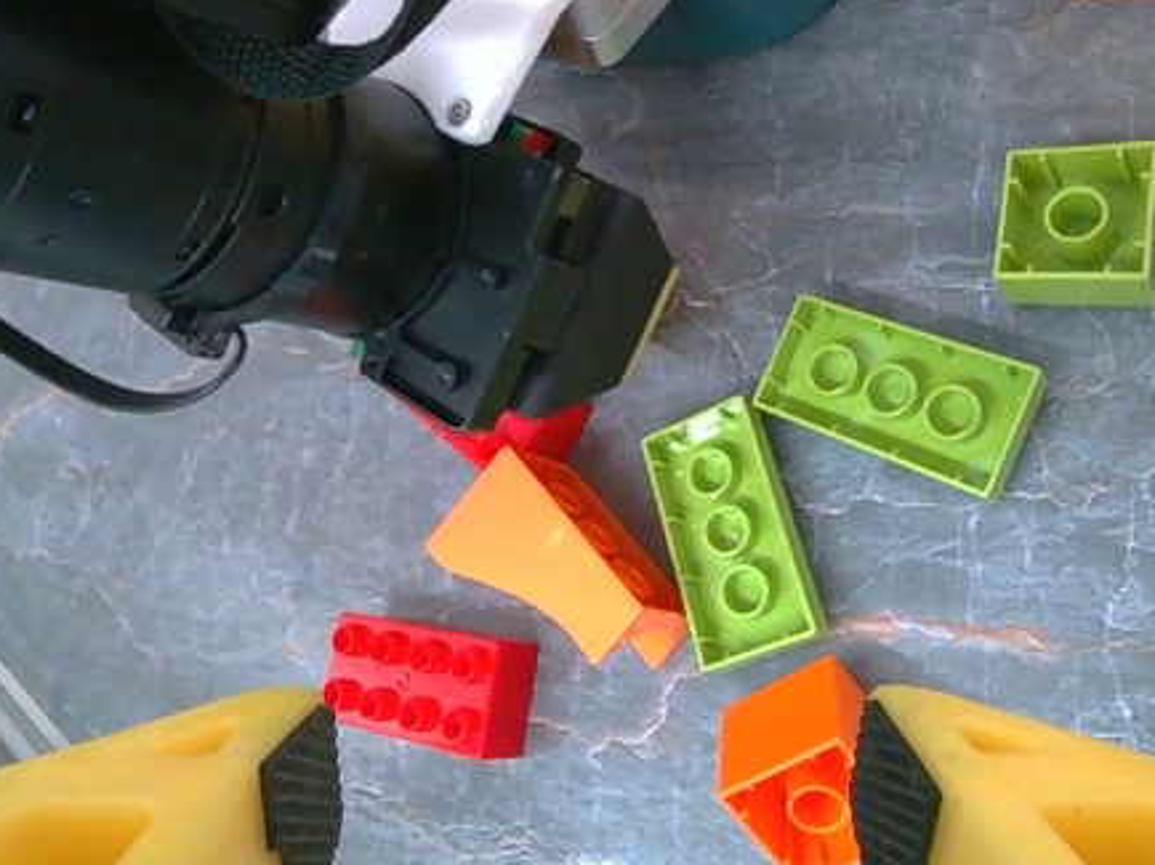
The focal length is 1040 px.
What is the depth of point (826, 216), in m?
0.288
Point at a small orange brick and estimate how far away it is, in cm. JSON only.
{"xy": [807, 767], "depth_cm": 22.3}
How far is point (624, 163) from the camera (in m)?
0.334
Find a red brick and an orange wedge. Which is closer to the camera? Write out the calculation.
Red brick: at (429, 682), depth ≈ 29.4 cm
Orange wedge: at (554, 557), depth ≈ 26.6 cm
Comparison: 26.6 < 29.4
Closer to the camera: orange wedge
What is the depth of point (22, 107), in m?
0.142
